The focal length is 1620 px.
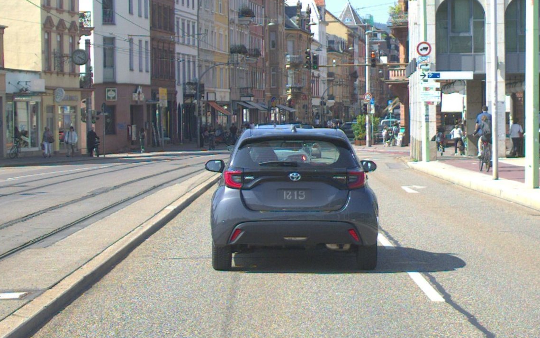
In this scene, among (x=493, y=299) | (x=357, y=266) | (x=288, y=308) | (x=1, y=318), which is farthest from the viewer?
(x=357, y=266)

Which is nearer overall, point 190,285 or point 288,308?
point 288,308

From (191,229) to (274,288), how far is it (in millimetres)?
8775

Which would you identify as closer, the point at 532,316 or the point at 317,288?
the point at 532,316

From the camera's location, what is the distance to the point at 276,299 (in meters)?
14.2

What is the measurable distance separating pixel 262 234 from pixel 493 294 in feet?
8.84

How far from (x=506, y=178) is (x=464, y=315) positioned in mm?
27886

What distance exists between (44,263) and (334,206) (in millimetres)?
3131

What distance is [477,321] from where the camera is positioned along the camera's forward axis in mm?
12690

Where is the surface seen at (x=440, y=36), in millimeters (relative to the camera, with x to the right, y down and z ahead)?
(7040, -5403, 66757)

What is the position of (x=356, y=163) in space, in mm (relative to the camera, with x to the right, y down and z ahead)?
(880, -58, 16416)

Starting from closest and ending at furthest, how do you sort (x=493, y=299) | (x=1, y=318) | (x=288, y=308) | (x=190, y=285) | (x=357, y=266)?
(x=1, y=318)
(x=288, y=308)
(x=493, y=299)
(x=190, y=285)
(x=357, y=266)

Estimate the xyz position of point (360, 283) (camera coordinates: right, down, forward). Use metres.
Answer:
(0.87, 1.10, 15.68)

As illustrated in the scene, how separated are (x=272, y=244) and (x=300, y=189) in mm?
625

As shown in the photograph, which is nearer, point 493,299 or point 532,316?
point 532,316

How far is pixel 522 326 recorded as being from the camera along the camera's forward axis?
12.3 metres

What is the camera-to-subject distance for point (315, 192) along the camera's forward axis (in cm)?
1638

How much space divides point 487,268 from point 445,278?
1.46 m

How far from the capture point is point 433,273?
54.5 feet

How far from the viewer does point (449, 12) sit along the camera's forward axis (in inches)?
2629

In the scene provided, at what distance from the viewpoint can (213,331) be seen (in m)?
12.0

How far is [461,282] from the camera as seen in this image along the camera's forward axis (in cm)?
1572

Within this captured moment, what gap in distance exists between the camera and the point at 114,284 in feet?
50.4
